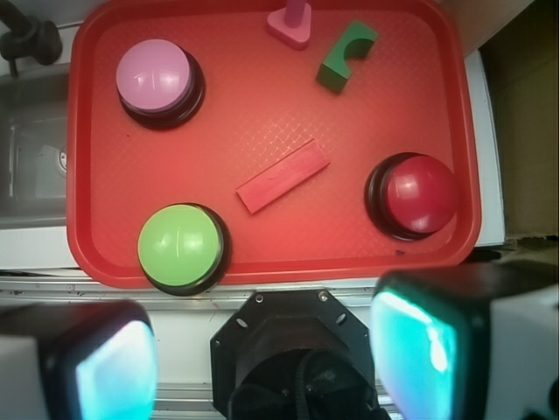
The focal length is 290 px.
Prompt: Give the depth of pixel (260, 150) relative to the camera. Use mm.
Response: About 315 mm.

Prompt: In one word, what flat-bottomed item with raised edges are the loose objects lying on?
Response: Tray

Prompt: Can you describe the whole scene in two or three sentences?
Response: A red tray holds three dome-shaped buttons in pink, green and red, along with a flat reddish-pink bar, a green notched block and a pink triangular piece with a stem. Part of a metal sink is visible at the left. A black gripper with two glowing cyan fingertips fills the bottom of the view.

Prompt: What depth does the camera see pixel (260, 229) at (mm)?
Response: About 310 mm.

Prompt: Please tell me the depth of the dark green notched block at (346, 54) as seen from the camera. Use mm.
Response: About 307 mm.

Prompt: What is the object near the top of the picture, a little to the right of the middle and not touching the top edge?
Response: It is a green toy block with a curved notch cut out of it.

